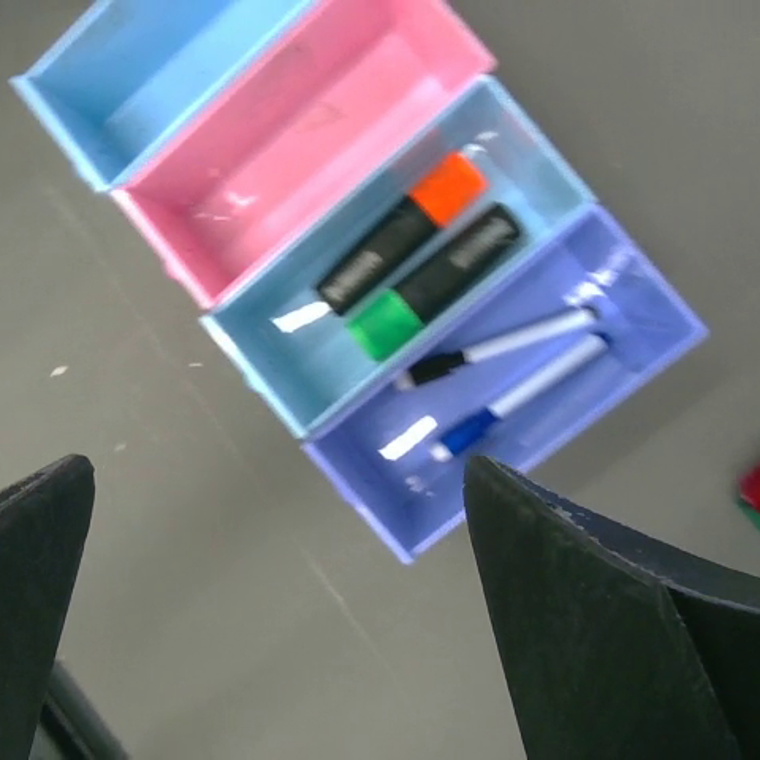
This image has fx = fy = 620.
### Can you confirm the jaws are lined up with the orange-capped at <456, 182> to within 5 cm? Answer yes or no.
No.

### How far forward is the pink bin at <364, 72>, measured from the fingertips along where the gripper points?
270 mm.

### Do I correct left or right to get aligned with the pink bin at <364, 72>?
Right.

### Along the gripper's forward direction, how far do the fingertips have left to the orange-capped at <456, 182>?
209 mm.

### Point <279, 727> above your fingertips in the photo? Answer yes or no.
No.

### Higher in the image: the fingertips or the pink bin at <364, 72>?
The pink bin at <364, 72>.

